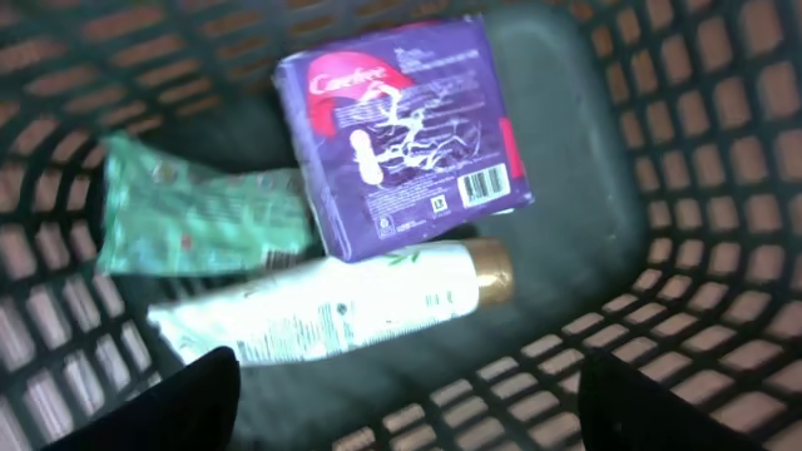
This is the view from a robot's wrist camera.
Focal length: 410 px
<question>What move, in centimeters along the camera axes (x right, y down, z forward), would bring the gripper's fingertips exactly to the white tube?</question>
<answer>[-4.5, 1.4, 14.9]</answer>
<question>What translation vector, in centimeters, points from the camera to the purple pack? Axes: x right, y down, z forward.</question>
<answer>[-0.1, -5.2, 22.4]</answer>
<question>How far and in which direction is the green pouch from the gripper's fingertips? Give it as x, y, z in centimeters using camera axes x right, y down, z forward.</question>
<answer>[-11.6, -3.9, 14.2]</answer>
